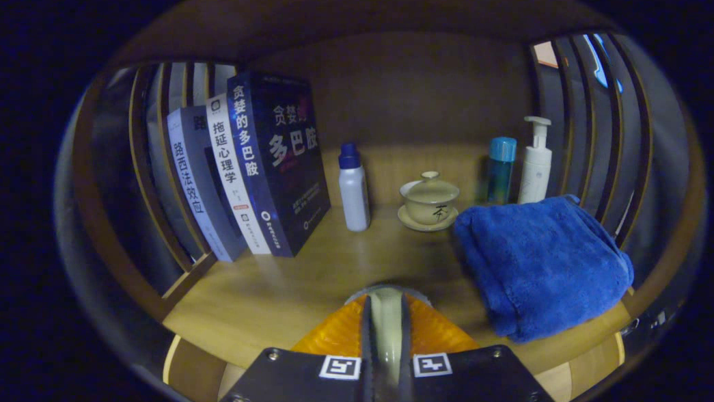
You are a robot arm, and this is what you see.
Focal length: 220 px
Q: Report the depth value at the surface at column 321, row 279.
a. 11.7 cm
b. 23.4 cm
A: b
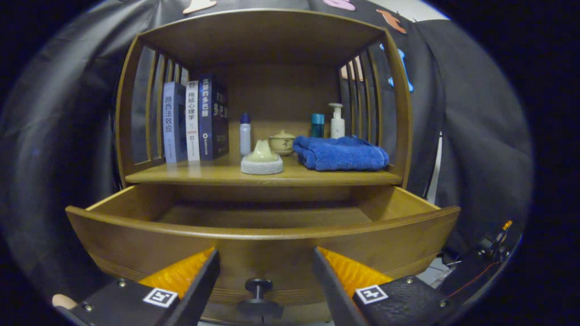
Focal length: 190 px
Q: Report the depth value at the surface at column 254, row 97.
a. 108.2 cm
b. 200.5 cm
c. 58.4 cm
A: c
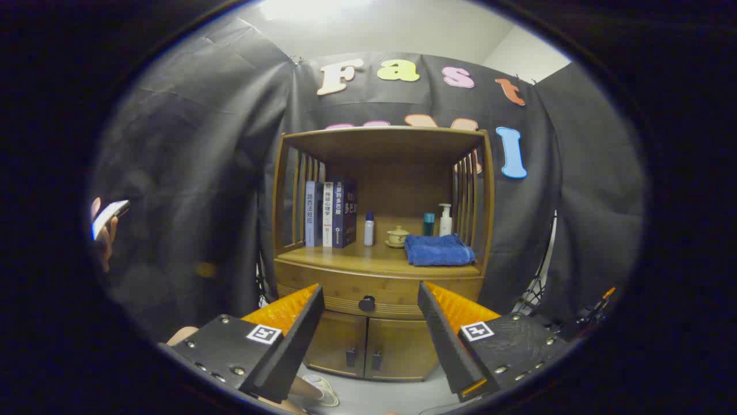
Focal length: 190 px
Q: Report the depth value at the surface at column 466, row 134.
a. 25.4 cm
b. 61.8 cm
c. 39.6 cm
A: c
